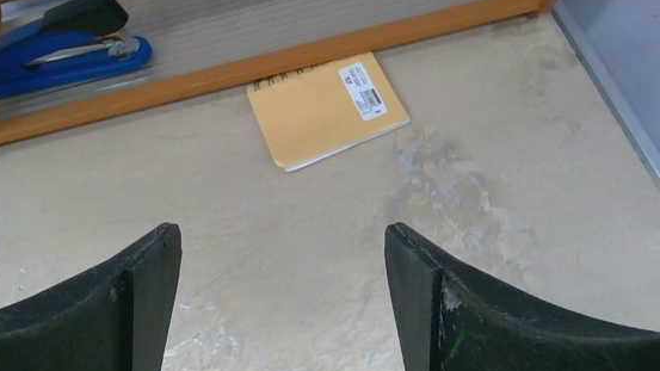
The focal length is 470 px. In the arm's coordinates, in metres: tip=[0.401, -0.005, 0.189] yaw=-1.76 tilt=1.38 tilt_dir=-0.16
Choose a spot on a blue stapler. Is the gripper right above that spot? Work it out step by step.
Blue stapler: pixel (57, 53)
Spot straight below the gripper: (326, 332)
Offset right in the picture ≈ -0.213 m
Offset up in the picture ≈ 0.223 m
Picture right, in the arm's axes = (cos(yaw), sin(yaw)) = (cos(-1.76), sin(-1.76)) = (-0.188, -0.982)
Picture up, in the arm's axes = (-sin(yaw), cos(yaw)) = (0.982, -0.188)
Move = offset right × picture right + offset up × picture up = -0.213 × (-0.188, -0.982) + 0.223 × (0.982, -0.188) = (0.259, 0.167) m
Target = tip + move = (0.401, -0.005) + (0.259, 0.167) = (0.660, 0.162) m
Length of the move = √(0.259² + 0.167²) = 0.308 m
Lined up (within 0.02 m)? 0.308 ≥ 0.02, so no
